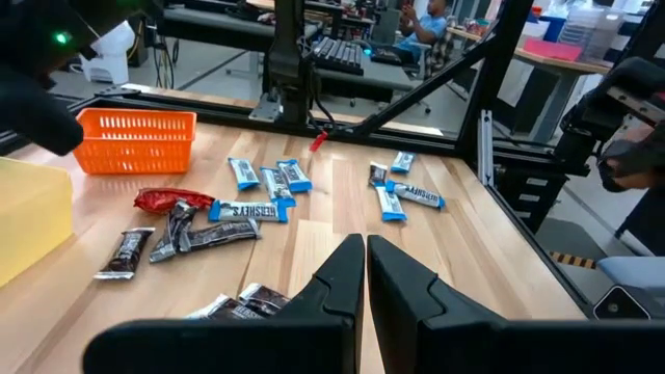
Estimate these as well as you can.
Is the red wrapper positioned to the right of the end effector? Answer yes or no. no
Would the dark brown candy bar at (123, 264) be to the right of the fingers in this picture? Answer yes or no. no
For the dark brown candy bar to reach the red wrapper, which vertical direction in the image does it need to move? up
